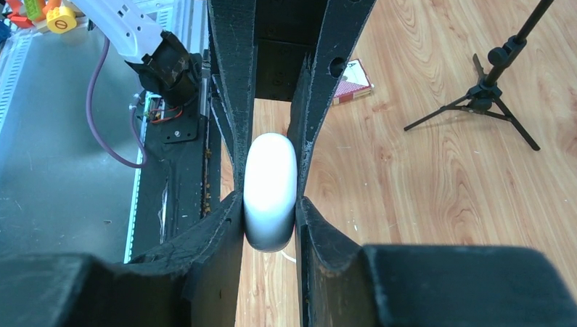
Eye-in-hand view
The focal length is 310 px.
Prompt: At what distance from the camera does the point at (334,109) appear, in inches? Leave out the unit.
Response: 22

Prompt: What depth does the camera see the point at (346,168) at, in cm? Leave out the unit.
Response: 50

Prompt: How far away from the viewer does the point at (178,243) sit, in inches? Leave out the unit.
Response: 3

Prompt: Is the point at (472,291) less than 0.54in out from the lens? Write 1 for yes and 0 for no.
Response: 0

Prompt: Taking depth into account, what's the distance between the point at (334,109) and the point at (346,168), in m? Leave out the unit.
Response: 0.11

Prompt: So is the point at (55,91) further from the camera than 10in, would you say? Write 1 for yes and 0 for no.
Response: 1

